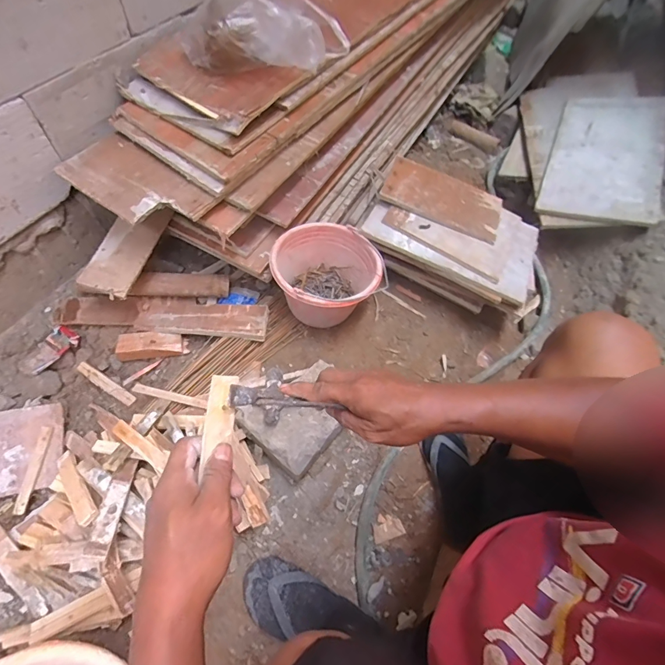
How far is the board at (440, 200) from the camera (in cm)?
100.9
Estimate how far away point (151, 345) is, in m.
0.89
